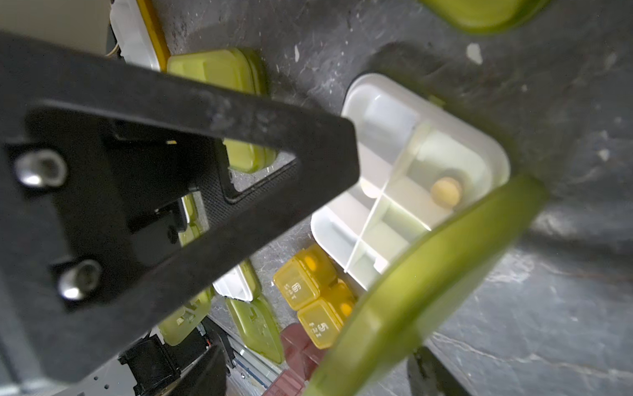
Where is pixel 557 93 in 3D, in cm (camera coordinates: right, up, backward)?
(7.3, 2.9, -8.3)

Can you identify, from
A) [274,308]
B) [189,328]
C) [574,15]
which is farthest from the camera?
[189,328]

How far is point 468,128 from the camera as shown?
0.101 m

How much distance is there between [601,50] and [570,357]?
0.104 metres

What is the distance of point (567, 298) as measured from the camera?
101 mm

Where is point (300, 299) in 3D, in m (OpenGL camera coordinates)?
(-0.010, -0.063, -0.187)

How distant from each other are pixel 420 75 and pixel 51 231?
0.394 ft

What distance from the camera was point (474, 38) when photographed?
0.093 metres

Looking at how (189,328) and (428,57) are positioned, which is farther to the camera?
(189,328)

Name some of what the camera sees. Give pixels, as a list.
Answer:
- tilted lid (422,294)

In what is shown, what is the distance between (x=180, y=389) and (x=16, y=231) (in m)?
0.048

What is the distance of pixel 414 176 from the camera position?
4.65 inches

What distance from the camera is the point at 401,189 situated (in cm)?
12.1

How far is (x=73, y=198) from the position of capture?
0.057m

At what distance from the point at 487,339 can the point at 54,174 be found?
0.166m

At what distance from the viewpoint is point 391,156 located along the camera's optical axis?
124 mm

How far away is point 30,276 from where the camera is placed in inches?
2.14

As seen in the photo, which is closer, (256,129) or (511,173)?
(256,129)
